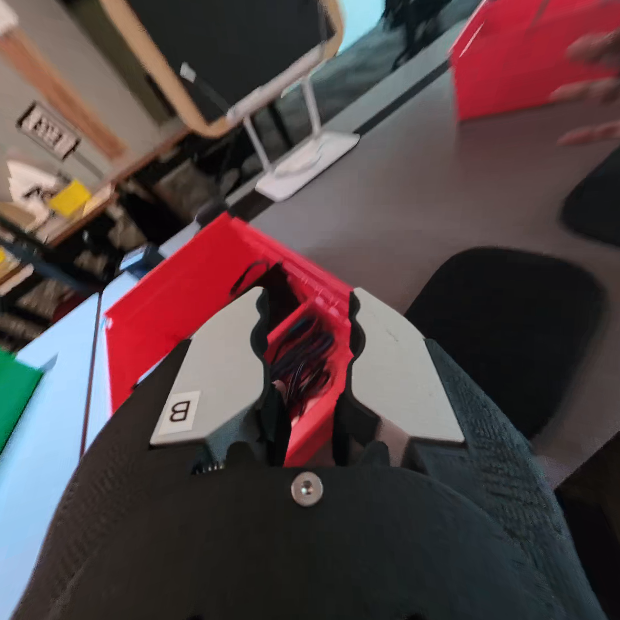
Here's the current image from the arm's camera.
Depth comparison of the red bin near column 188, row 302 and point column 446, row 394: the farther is the red bin near column 188, row 302.
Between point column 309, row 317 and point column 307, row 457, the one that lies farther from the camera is point column 309, row 317.
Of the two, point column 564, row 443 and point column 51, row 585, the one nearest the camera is point column 51, row 585.
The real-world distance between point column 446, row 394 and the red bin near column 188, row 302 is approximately 384 millimetres.
